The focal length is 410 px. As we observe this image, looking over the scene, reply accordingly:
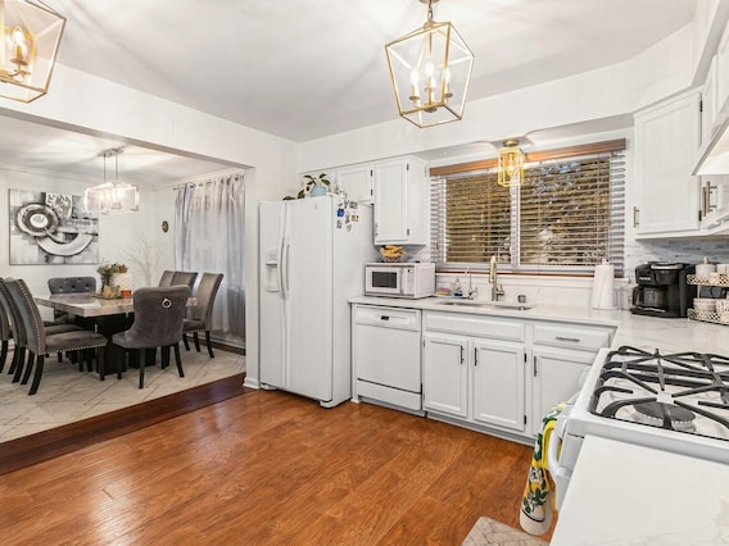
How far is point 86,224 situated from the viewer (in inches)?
238

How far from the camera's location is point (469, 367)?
2868mm

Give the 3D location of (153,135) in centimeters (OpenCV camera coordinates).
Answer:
(-159, -104, 313)

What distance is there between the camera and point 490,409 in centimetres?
277

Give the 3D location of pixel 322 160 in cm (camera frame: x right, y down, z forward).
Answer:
(-42, -113, 415)

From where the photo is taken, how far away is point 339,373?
11.3 feet

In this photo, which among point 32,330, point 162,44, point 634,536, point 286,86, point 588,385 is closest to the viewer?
point 634,536

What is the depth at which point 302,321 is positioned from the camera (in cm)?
355

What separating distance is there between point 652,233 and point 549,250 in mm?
807

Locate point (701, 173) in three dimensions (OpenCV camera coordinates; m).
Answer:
(0.88, -0.26, 1.07)

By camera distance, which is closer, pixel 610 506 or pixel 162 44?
pixel 610 506

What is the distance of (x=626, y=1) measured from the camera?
200 cm

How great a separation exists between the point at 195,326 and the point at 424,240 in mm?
2851

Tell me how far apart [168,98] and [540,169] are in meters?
2.91

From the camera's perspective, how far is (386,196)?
369 centimetres

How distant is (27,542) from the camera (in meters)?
1.82

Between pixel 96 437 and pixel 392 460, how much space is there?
2.02m

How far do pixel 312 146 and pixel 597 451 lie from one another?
3958mm

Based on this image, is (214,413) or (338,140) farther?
(338,140)

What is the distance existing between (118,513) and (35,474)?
30.1 inches

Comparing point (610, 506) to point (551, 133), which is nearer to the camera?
point (610, 506)

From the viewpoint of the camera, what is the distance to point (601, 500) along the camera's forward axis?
62 cm

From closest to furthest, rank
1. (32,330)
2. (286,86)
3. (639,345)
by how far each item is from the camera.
(639,345), (286,86), (32,330)
